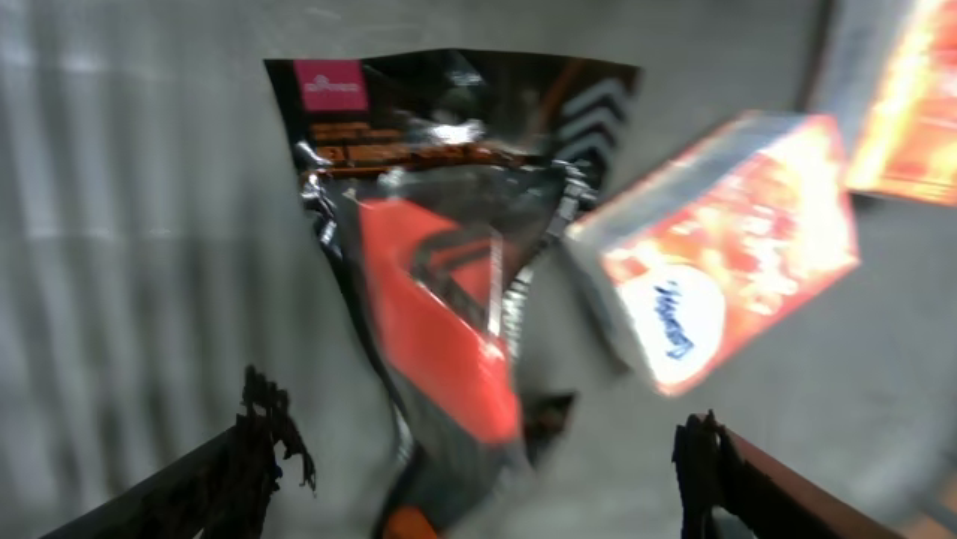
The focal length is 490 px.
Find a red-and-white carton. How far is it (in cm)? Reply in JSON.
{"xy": [718, 255], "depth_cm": 13.0}
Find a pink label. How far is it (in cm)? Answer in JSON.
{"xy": [331, 86], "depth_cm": 12.1}
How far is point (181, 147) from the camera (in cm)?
11.6
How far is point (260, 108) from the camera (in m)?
0.119
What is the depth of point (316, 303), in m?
0.135
